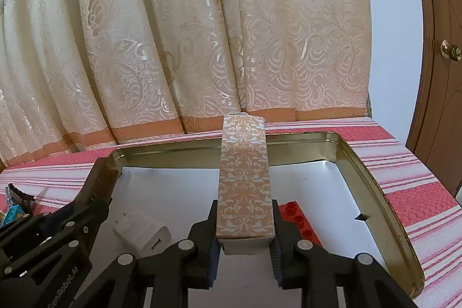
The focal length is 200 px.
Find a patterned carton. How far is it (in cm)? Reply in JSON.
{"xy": [244, 176], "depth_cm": 9.8}
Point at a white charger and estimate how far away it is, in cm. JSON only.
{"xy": [141, 231], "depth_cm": 15.5}
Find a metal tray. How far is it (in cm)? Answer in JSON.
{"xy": [374, 197], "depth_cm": 14.7}
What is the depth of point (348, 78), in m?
0.319
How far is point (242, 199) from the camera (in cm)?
9.0
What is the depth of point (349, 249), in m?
0.141
